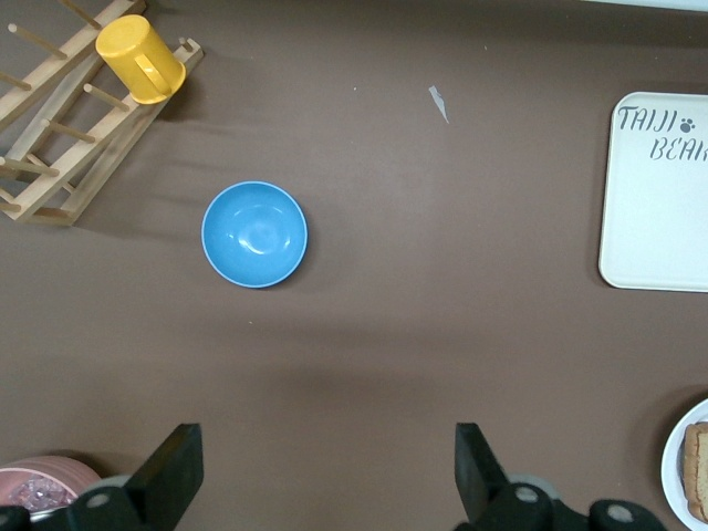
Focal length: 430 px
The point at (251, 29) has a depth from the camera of 577 mm.
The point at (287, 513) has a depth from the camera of 617 mm.
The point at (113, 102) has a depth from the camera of 503 mm.
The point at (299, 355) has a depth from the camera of 603 mm.
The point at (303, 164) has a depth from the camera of 588 mm.
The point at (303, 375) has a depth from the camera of 605 mm.
